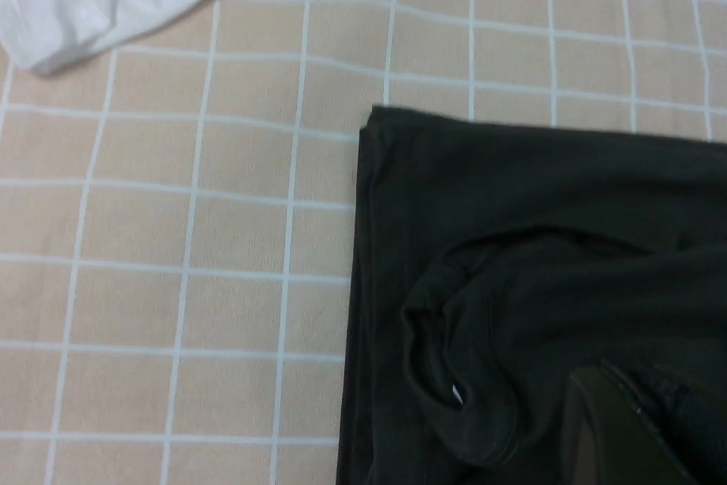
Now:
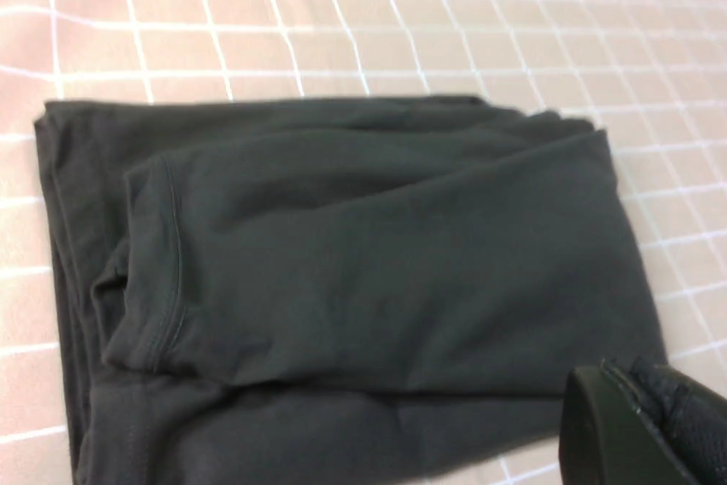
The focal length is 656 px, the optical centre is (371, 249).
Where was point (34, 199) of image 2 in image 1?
[346, 206]
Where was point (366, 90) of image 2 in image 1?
[708, 132]
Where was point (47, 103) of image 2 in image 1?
[374, 109]
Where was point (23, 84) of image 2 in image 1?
[354, 81]
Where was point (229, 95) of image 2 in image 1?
[553, 117]
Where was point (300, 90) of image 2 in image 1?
[632, 122]
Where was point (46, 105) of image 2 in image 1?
[373, 110]
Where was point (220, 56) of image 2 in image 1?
[552, 69]
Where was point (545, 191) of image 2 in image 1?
out of view
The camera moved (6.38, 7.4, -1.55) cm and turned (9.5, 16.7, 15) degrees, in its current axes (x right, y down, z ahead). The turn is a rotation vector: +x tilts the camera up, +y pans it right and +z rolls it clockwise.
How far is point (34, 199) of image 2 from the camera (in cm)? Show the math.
Match in image 1: (346, 206)
Lens distortion: small
Without the rotation = (346, 206) rotated by (-9.5, -16.7, -15) degrees = (152, 350)
Parallax in y = 350 - 199 = 151 px
Pixels from centre = 350 - 249 = 101 px
Depth = (focal length · move down - pixels from centre · move ahead) / parallax = (656 · 7.4 - 101 · (-1.55)) / 151 = (4854.4 - (-156.55)) / 151 = 5010.95 / 151 = 33.2 cm
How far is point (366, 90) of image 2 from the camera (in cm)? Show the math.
Match in image 1: (708, 132)
Lens distortion: small
Without the rotation = (708, 132) rotated by (-9.5, -16.7, -15) degrees = (467, 197)
Parallax in y = 197 - 90 = 107 px
Pixels from centre = 197 - 249 = -52 px
Depth = (focal length · move down - pixels from centre · move ahead) / parallax = (656 · 7.4 - (-52) · (-1.55)) / 107 = (4854.4 - 80.6) / 107 = 4773.8 / 107 = 44.6 cm
